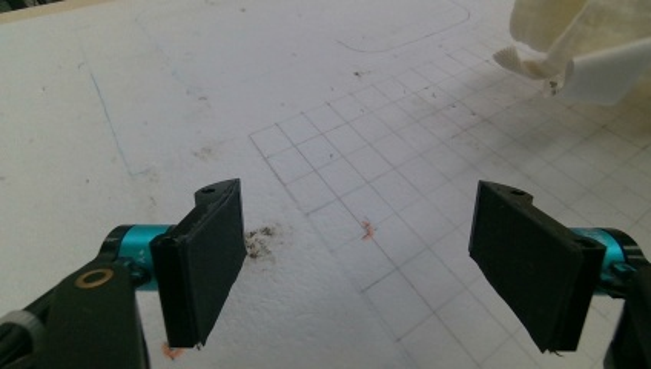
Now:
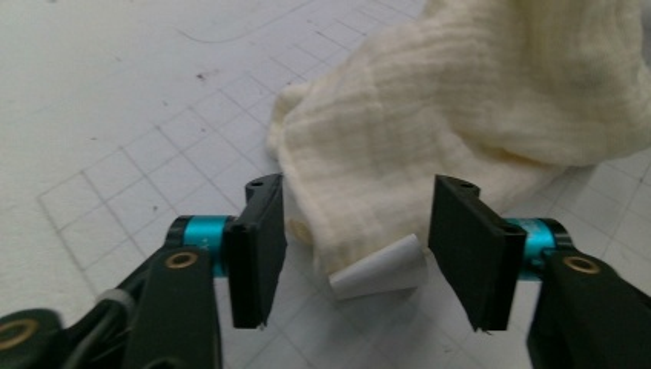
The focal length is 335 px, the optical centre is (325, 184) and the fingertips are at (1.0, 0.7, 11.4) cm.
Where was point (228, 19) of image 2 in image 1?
[374, 36]
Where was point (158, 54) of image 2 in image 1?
[324, 54]
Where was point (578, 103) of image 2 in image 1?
out of view
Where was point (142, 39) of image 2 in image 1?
[310, 42]
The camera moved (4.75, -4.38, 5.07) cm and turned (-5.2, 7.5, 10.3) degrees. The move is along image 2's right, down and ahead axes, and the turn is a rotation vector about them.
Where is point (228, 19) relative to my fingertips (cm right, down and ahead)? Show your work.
In image 1: (374, 36)
Lens distortion: small
With the camera's turn undone = (374, 36) rotated by (5.2, -7.5, -10.3) degrees = (300, -4)
Parallax in x = 300 - 228 = 72 px
Pixels from centre = 300 - 325 = -25 px
Depth = (focal length × move right - pixels from centre × move ahead) / parallax = (335 × 4.75 - (-25) × 5.07) / 72 = (1591.25 - (-126.75)) / 72 = 1718 / 72 = 23.9 cm
Right of the camera ≈ -7.0 cm
Down from the camera ≈ -11.9 cm
Offset = (right, down, depth) - fingertips = (-7.0, -11.9, 23.9) - (1.0, 0.7, 11.4) = (-8.0, -12.6, 12.5) cm
Is that point where the fingertips would close? no
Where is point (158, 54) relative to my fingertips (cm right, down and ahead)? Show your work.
In image 1: (324, 54)
Lens distortion: small
With the camera's turn undone = (324, 54) rotated by (5.2, -7.5, -10.3) degrees = (252, 22)
Parallax in x = 252 - 158 = 94 px
Pixels from centre = 252 - 325 = -73 px
Depth = (focal length × move right - pixels from centre × move ahead) / parallax = (335 × 4.75 - (-73) × 5.07) / 94 = (1591.25 - (-370.11)) / 94 = 1961.36 / 94 = 20.9 cm
Right of the camera = (x - centre x) × depth / focal length = (158 - 325) × 20.9 / 335 = -10.4 cm
Down from the camera = (y - centre y) × depth / focal length = (54 - 184) × 20.9 / 335 = -8.1 cm
Offset = (right, down, depth) - fingertips = (-10.4, -8.1, 20.9) - (1.0, 0.7, 11.4) = (-11.4, -8.8, 9.5) cm
Is that point where the fingertips would close? no
